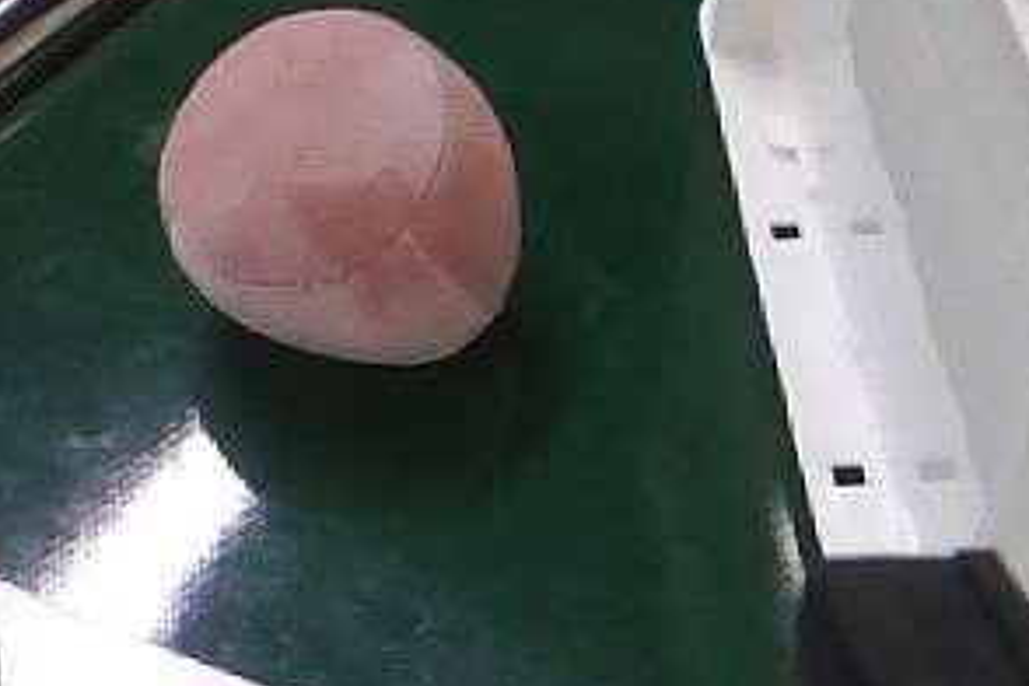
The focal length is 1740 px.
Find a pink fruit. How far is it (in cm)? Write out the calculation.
Position in the image: (341, 183)
Edges: (159, 187), (519, 187)
Size in the image = 519 − 159 = 360 px
Actual size ≈ 8.4 cm
Distance = focal length × actual size / size in the image = 1740 × 8.4 / 360 = 40.6 cm
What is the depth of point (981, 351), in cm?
33.7
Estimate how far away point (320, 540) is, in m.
0.401
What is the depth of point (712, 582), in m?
0.385
